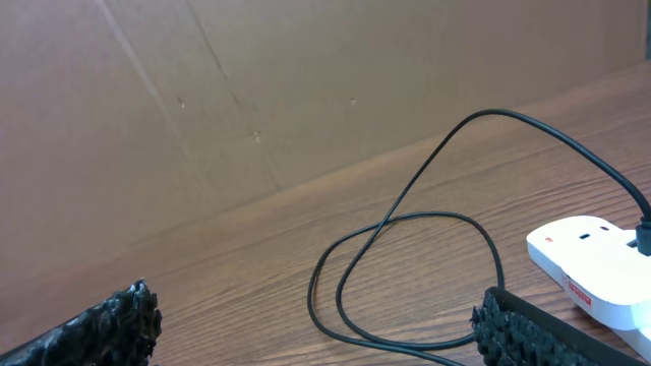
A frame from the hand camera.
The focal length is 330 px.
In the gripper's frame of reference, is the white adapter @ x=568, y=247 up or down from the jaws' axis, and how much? Down: 3.5 inches
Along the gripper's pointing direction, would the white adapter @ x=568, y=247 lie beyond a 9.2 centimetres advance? Yes
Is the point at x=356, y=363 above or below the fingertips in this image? Below
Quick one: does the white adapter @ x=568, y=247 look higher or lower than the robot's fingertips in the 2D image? Higher
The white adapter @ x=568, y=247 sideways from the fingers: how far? Right: 7.9 inches
